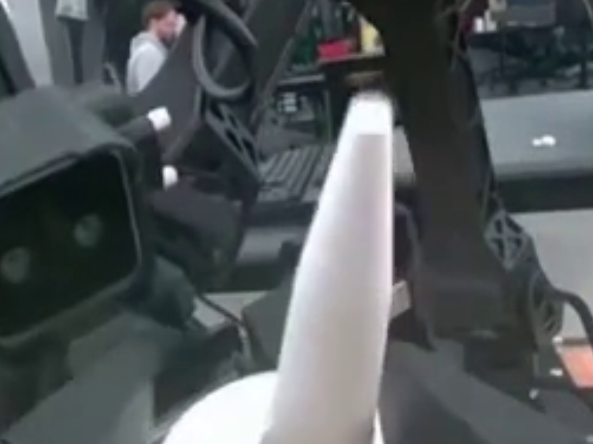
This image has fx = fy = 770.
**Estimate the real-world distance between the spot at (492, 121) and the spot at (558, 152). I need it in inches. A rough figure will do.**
9 in

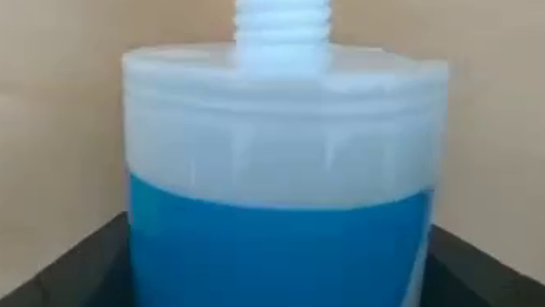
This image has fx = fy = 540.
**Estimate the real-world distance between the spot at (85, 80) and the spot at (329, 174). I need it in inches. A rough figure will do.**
2 in

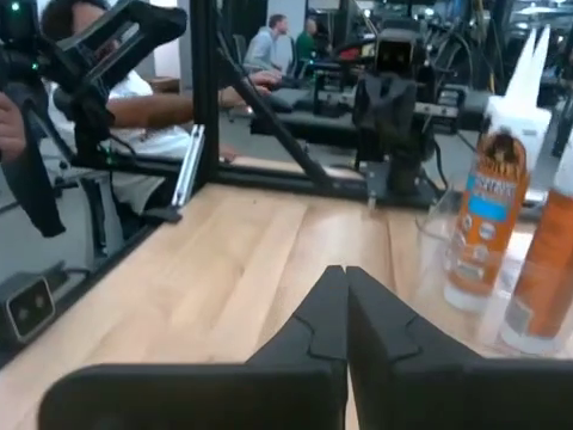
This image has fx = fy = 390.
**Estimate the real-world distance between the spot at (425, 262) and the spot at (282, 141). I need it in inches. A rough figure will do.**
15 in

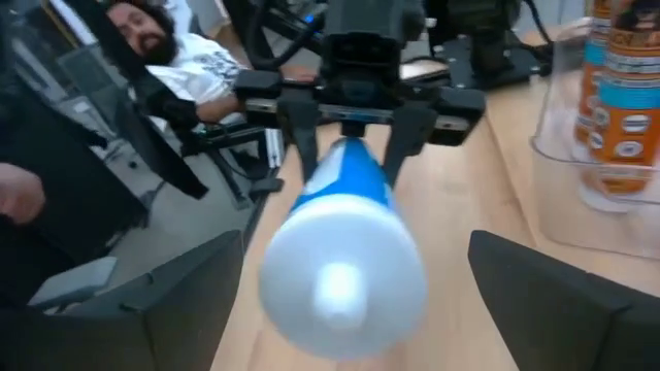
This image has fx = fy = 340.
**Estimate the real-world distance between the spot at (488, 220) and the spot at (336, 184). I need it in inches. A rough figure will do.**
12 in

